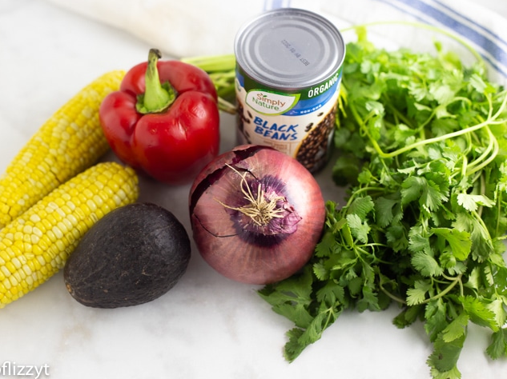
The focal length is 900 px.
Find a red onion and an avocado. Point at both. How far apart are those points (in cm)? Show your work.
Red onion: at (256, 213), depth ~ 57.2 cm
Avocado: at (129, 257), depth ~ 59.3 cm
Difference across the image ~ 8.8 cm
Depth difference = 59.3 - 57.2 = 2.1 cm
Total distance = sqrt(difference across the image**2 + depth difference**2) = sqrt(8.8**2 + 2.1**2) = 9.0 cm
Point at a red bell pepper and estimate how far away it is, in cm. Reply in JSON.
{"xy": [162, 120], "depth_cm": 63.0}
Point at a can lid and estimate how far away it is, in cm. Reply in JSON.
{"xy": [289, 48], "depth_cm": 61.9}
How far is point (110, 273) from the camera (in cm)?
59.3
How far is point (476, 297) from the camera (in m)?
0.59
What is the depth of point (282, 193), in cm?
58.6
